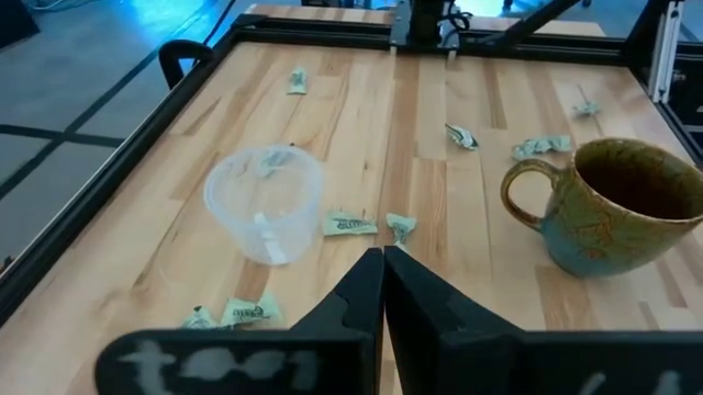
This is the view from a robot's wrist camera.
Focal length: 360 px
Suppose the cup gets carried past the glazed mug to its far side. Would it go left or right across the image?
Right
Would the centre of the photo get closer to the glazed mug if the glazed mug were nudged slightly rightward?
No
